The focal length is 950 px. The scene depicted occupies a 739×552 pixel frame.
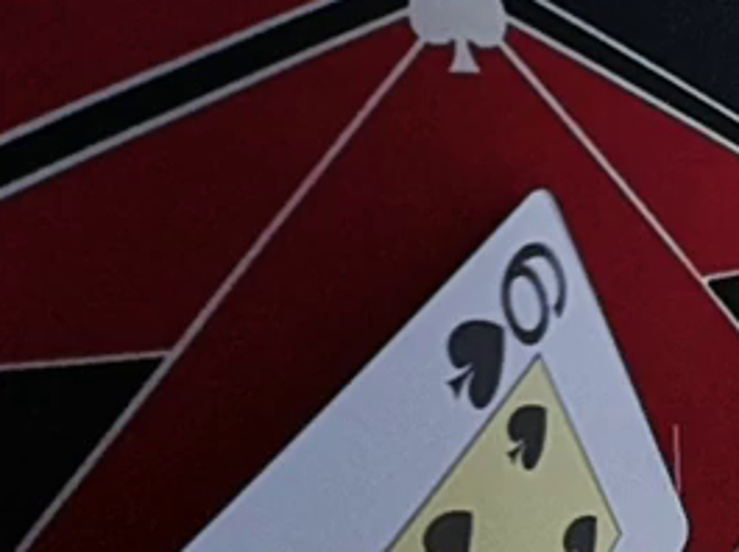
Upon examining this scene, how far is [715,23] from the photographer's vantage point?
5.78 inches

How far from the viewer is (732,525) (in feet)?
0.482

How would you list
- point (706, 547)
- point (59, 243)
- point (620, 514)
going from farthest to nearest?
point (706, 547), point (620, 514), point (59, 243)

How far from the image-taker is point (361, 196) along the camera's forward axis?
115 mm

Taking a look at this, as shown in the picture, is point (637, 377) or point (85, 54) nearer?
point (85, 54)

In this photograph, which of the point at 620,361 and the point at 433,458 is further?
the point at 620,361

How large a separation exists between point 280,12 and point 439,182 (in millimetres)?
29

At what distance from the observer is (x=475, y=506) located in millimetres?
106

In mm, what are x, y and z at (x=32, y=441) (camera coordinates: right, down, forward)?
(-35, 18, 96)

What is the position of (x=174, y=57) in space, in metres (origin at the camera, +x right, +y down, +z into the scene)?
(-0.022, -0.024, 0.103)

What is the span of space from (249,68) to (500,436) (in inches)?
2.02

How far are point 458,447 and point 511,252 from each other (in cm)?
2.7

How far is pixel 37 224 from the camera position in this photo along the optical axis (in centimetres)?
9.6

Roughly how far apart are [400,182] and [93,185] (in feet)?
0.125

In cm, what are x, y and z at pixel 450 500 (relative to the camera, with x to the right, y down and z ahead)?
(0.9, 2.5, 10.3)

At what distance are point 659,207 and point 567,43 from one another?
2.9cm

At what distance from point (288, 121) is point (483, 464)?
4.5 centimetres

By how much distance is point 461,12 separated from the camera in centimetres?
12.2

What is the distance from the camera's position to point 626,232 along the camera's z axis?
136 millimetres

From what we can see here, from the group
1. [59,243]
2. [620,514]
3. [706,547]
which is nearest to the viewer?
[59,243]

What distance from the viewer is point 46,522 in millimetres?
96

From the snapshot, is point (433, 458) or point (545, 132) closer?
point (433, 458)

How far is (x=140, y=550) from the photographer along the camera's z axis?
101 millimetres
